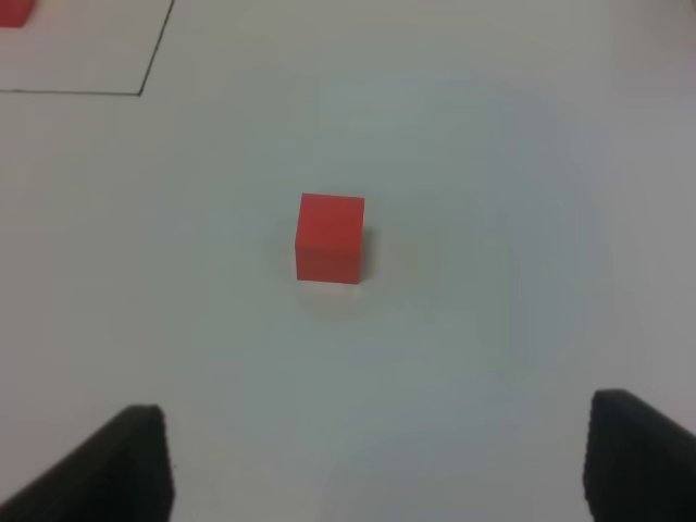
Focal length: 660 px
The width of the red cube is 41 mm.
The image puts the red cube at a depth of 395 mm.
